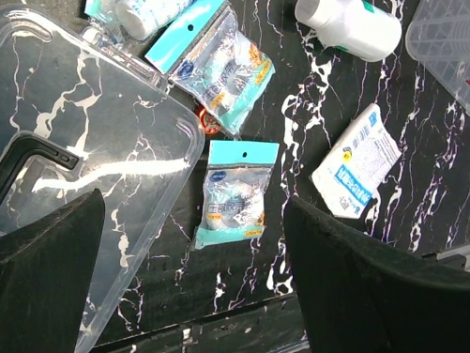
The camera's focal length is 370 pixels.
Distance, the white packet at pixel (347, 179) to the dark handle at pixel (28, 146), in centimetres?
Roughly 30.5 cm in a straight line.
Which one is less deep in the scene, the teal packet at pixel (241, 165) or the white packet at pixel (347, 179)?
That would be the teal packet.
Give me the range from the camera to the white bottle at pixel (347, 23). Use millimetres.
Estimated at 304 mm.
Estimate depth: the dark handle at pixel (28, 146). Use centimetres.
About 22.4 cm from the camera.
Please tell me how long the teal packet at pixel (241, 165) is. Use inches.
About 3.5 in.
